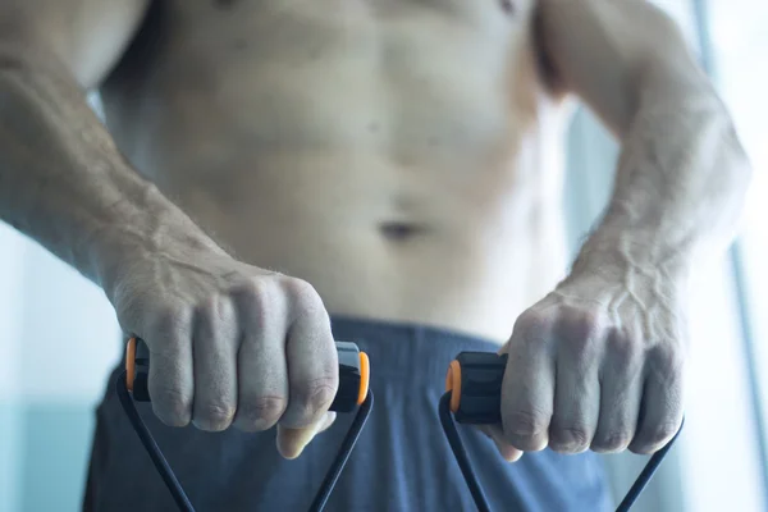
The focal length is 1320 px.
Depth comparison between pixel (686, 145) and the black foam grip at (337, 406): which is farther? Pixel (686, 145).
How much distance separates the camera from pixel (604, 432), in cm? 74.9 cm.
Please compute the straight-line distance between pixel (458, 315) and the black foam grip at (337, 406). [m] 0.325 m.
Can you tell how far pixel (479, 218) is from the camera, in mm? 1100 mm.
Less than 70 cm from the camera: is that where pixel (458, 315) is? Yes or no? No.
